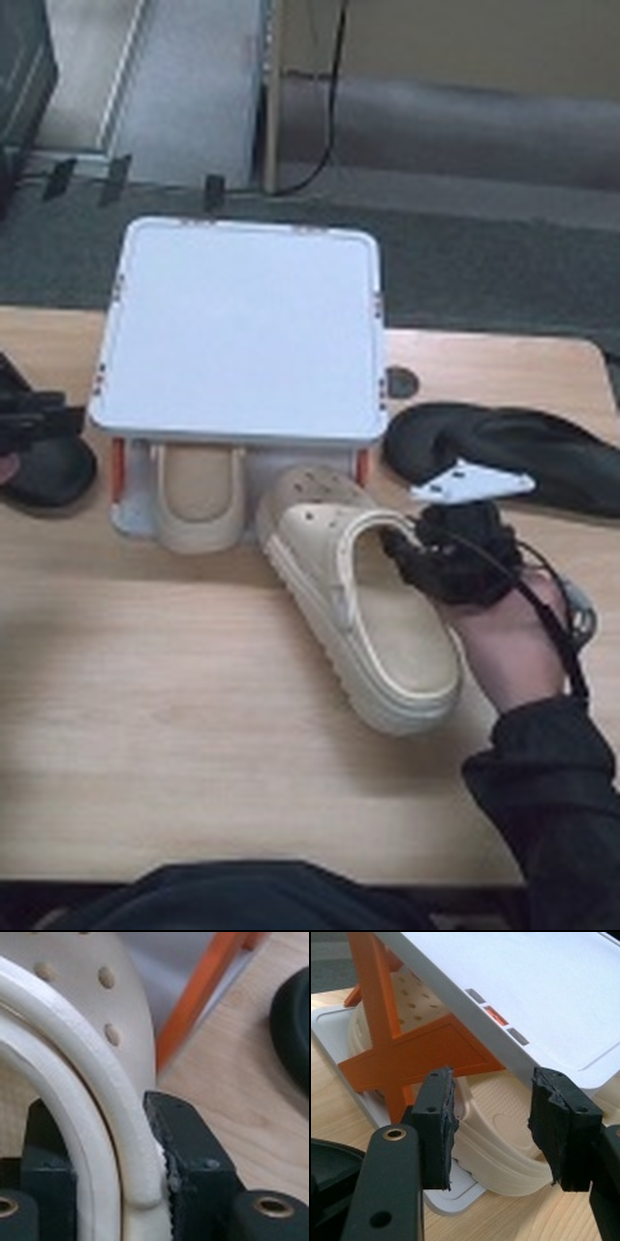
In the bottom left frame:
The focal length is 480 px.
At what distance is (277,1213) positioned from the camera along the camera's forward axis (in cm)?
7.5

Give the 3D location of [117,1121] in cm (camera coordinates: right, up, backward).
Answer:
(-0.7, -0.6, -8.1)

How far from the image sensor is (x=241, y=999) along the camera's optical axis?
0.877 feet

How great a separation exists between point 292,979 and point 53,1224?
8.10 inches

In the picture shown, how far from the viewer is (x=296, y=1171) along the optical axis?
21.9 centimetres

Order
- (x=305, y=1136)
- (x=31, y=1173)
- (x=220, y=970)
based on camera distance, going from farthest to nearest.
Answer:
(x=305, y=1136)
(x=220, y=970)
(x=31, y=1173)

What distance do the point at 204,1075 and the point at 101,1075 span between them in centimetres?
16.2

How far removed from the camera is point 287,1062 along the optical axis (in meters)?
0.234

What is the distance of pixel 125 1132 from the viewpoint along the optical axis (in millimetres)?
81

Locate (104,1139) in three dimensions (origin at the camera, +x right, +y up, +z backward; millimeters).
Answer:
(-9, -9, -81)

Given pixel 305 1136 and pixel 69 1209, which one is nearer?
pixel 69 1209

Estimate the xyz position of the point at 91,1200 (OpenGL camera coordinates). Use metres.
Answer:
(-0.011, -0.019, -0.078)

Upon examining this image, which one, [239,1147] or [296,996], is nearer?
[239,1147]

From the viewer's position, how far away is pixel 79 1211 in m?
0.079

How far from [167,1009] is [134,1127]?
16.4 centimetres

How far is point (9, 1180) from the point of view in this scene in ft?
0.269

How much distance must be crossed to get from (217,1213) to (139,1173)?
1.4 centimetres

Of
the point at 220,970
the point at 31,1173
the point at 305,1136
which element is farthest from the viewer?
the point at 305,1136

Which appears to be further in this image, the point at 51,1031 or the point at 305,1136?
the point at 305,1136

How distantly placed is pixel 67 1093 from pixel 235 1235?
3.5 centimetres

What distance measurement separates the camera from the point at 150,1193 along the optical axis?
80 mm

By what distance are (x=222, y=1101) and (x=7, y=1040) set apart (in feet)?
0.544

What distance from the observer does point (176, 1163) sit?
0.083 meters
